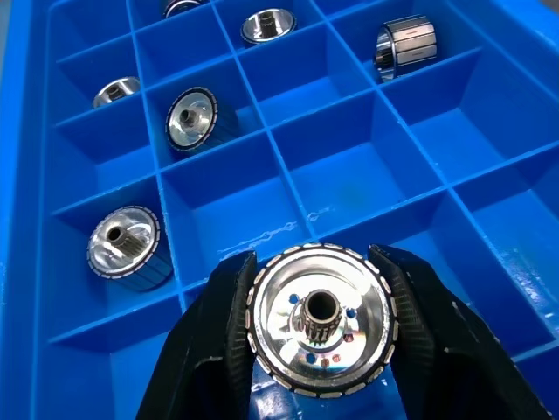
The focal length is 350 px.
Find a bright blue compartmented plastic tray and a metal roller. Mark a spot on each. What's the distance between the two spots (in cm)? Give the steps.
Bright blue compartmented plastic tray: at (328, 165), depth ~ 17.9 cm
Metal roller: at (320, 323), depth ~ 7.7 cm
Gap across the image ~ 5.2 cm
Depth gap = 17.9 - 7.7 = 10.2 cm
Distance = sqrt(gap across the image**2 + depth gap**2) = sqrt(5.2**2 + 10.2**2) = 11.4 cm
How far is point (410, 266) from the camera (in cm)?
8.5
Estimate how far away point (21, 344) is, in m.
0.110
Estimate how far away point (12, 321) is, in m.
0.111
